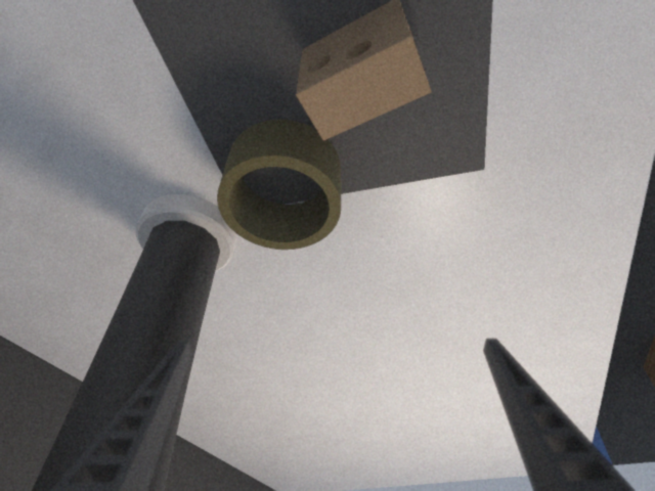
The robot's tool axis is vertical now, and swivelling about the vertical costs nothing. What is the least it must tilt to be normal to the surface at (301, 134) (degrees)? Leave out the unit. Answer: 90
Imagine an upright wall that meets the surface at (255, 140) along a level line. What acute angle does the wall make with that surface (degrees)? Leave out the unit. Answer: 0
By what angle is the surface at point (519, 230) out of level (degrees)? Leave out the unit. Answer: 0
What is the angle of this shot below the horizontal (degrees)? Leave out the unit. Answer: 44
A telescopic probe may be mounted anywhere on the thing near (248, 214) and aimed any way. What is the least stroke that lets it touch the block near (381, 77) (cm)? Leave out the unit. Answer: 3.0
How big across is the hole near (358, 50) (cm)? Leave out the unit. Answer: 1.6
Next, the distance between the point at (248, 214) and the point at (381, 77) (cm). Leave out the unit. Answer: 16.6
